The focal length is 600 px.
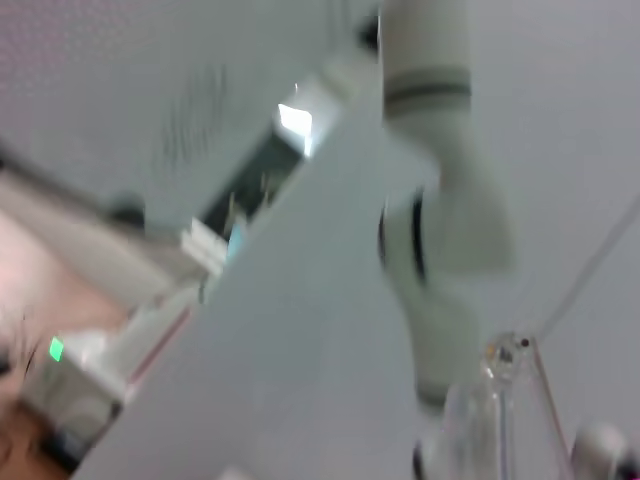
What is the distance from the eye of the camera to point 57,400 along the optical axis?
5.592 feet

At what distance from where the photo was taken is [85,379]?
170.8 cm

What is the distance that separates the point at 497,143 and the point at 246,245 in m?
0.369

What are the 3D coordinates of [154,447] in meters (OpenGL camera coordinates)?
(-0.229, -0.274, -0.813)

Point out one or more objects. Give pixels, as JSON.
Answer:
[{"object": "glasses", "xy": [512, 363]}]

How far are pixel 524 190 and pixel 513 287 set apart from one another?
0.130 meters

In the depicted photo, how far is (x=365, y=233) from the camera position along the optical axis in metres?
0.821

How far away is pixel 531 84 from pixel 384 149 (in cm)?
21.5

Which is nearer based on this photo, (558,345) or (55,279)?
(558,345)

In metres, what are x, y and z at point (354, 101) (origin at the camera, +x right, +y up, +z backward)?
(0.039, 0.196, -0.845)

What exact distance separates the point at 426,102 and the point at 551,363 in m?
0.491

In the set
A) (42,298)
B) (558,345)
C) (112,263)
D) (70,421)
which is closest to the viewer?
(558,345)

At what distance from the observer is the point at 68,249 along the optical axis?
323.3 cm

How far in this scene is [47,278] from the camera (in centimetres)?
282.2

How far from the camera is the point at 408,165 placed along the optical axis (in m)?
0.828

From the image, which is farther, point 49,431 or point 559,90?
point 49,431

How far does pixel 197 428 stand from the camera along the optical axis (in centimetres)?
81.1

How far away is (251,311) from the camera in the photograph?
32.46 inches
